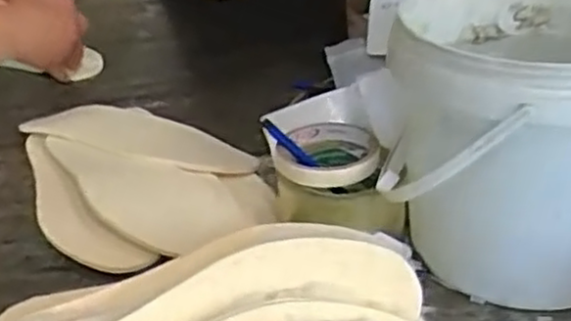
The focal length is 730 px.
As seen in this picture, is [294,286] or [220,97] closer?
[294,286]

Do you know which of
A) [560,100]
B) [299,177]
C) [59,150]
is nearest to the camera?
[560,100]

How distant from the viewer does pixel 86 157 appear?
0.702 meters

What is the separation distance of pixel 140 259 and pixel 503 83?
30.8 centimetres

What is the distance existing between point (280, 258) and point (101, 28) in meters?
0.811

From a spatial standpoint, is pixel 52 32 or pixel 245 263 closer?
pixel 245 263

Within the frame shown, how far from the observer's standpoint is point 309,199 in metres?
0.576

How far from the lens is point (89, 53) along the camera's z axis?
3.211ft

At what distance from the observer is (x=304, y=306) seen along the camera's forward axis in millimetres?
440

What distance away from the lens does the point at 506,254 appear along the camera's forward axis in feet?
1.721

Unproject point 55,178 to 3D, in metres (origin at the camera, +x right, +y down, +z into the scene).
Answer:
(-0.218, 0.017, 0.699)

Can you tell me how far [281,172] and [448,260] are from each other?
14.6cm

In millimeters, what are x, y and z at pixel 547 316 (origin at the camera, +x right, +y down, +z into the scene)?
(189, 113, 527)

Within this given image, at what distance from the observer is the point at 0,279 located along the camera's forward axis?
59.9 cm

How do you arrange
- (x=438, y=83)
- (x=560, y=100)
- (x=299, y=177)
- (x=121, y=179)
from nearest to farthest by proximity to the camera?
(x=560, y=100), (x=438, y=83), (x=299, y=177), (x=121, y=179)

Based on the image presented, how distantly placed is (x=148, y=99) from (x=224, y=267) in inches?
18.22

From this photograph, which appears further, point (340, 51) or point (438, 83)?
point (340, 51)

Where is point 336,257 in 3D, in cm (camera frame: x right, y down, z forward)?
(3.3, 6.2, 46.9)

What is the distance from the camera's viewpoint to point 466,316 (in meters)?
0.529

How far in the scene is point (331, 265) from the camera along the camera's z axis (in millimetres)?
467

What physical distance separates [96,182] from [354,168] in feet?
0.790

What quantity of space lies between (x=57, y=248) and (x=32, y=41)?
290 mm

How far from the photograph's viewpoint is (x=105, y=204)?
0.628 m
